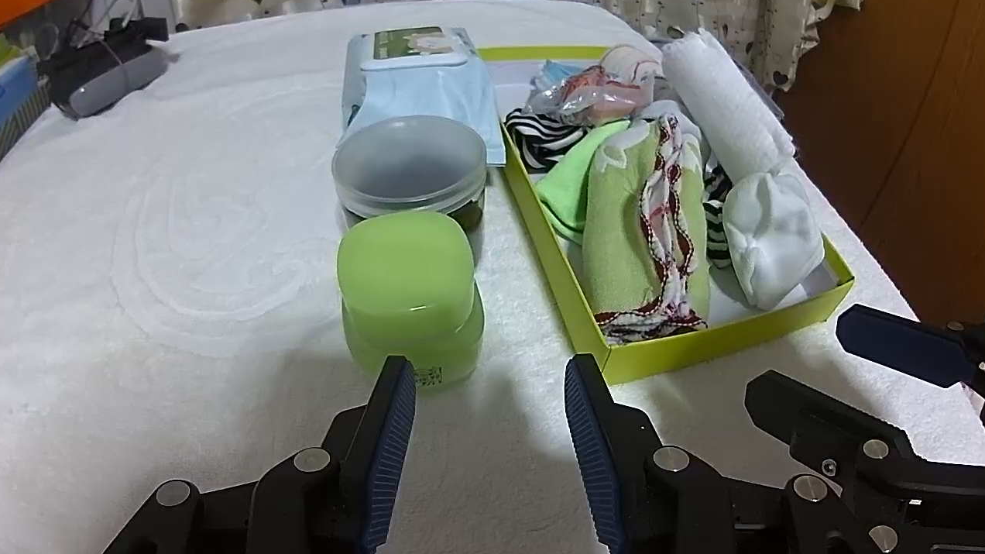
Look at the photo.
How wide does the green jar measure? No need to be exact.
Maybe 46 mm.
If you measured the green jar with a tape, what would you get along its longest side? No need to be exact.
About 66 mm, I think.
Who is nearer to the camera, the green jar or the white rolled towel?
Pretty sure it's the green jar.
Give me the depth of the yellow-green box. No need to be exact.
Maybe 189 mm.
